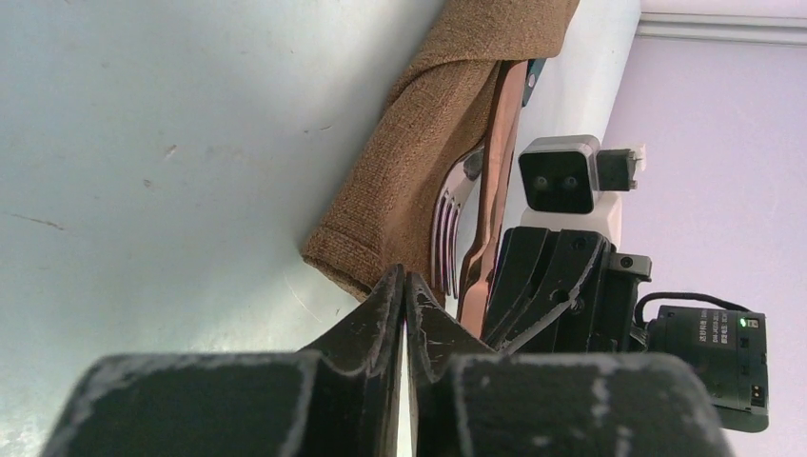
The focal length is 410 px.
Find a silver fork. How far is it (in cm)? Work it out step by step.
Pixel: (466, 168)
Endpoints: (438, 290), (464, 155)
Apparent size = sqrt((464 - 438)**2 + (290 - 155)**2) = 137 px
Actual size ~ 6.2 cm
Depth = focal length * actual size / apparent size = 410 * 6.2 / 137 = 18.6 cm
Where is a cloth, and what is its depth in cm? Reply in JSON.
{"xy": [371, 235], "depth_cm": 12.8}
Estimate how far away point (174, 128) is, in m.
0.088
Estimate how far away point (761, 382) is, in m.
0.227
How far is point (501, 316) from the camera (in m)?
0.194
